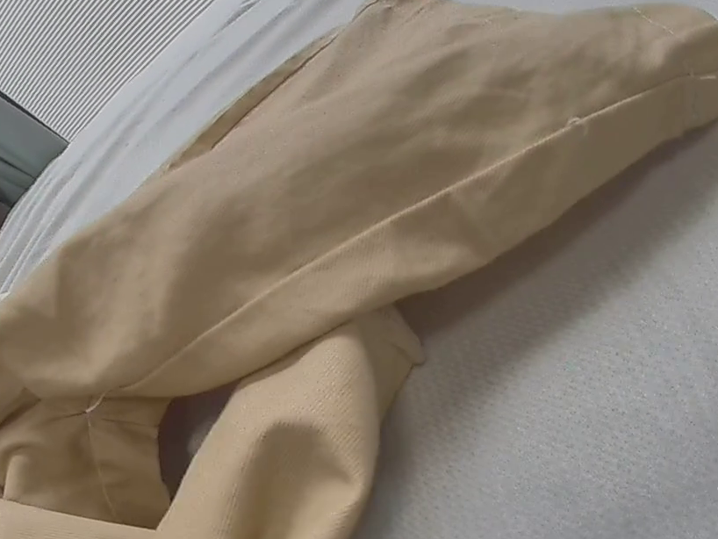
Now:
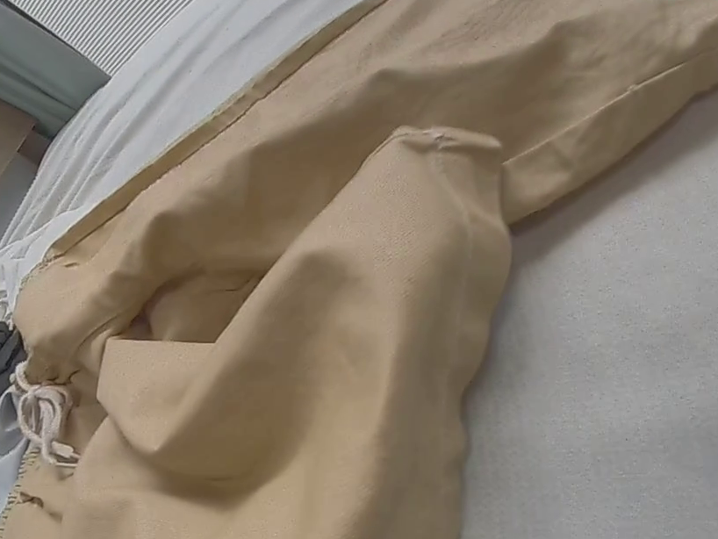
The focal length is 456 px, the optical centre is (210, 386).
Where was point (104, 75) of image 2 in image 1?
[62, 144]
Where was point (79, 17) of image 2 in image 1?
[37, 85]
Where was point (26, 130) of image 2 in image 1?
out of view
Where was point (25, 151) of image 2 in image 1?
out of view
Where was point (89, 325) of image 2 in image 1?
out of view
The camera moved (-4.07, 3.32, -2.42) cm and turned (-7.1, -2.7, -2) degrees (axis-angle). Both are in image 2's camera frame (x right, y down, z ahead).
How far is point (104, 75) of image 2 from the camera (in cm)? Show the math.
Match in image 1: (62, 144)
Lens distortion: too large to triangulate
Depth ≈ 110.2 cm
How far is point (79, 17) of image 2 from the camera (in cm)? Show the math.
Match in image 1: (37, 85)
Lens distortion: too large to triangulate
Depth ≈ 101.0 cm
